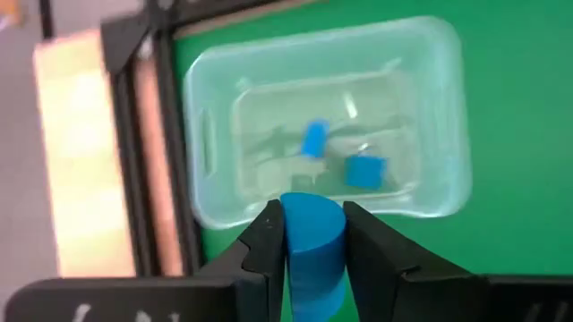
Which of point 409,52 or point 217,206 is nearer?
point 409,52

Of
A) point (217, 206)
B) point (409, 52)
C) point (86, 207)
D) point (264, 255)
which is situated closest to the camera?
point (264, 255)

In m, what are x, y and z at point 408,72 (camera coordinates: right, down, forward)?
(0.119, -0.091, 0.287)

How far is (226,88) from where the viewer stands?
292 mm

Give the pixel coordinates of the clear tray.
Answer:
(433, 54)

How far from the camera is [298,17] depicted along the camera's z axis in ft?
1.01

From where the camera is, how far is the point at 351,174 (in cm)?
28.5

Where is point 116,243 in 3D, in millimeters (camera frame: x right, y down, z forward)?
(-202, 94, 337)

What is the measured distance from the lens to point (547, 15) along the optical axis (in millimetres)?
270

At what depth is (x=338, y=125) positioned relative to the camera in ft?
0.99

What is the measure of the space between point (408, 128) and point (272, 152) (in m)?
0.14

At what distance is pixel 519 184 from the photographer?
27.3 centimetres

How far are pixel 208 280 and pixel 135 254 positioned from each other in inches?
13.52

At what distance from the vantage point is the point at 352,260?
0.285 feet

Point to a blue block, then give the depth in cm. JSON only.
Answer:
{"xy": [312, 241], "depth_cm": 8.5}

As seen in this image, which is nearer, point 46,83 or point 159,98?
point 159,98

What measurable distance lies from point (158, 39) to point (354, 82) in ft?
0.73

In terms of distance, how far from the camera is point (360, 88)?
298 mm

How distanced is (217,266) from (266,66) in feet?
0.76
